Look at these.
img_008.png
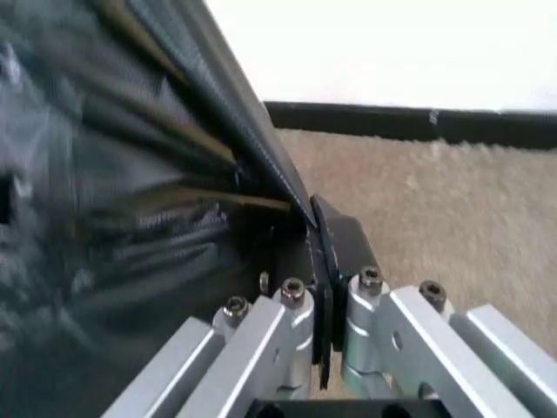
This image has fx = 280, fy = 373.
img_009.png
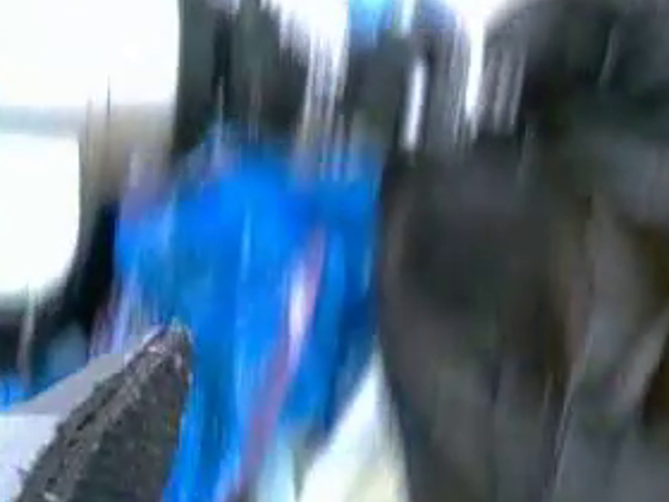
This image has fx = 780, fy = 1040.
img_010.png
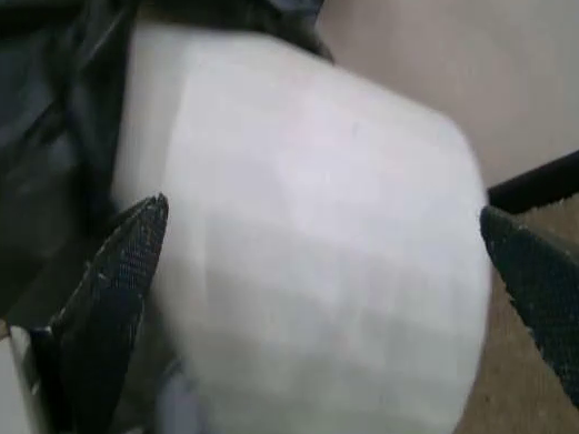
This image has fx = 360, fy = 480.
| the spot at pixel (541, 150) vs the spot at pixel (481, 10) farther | The spot at pixel (541, 150). |
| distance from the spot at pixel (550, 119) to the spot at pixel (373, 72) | 224 mm. |
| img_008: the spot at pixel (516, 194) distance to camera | 391 mm. |
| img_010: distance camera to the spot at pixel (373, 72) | 467 mm. |
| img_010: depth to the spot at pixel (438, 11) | 407 mm. |
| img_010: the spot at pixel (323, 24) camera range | 442 mm. |
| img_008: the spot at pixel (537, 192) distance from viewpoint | 382 mm. |
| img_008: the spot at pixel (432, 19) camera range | 338 mm. |
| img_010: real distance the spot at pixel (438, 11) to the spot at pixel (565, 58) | 148 mm. |
